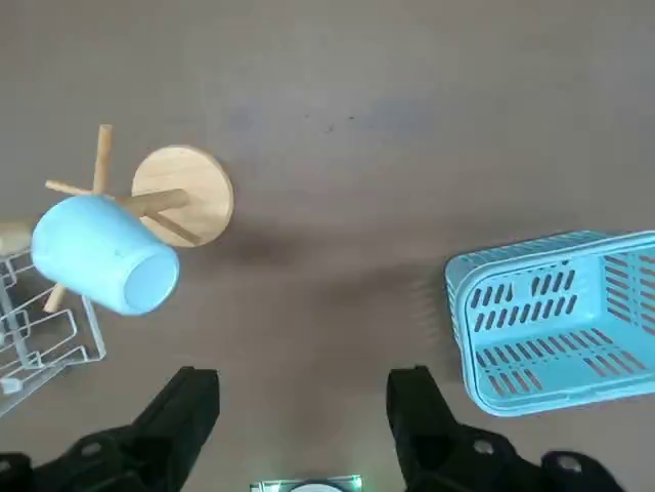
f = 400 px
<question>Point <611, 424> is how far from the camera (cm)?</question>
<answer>67.0 cm</answer>
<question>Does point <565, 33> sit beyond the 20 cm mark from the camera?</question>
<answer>Yep</answer>
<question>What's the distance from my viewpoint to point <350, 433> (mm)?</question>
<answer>681 mm</answer>
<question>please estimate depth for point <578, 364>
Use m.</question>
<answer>0.544 m</answer>
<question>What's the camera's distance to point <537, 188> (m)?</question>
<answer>0.579 m</answer>
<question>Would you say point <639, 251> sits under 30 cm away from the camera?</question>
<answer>Nope</answer>
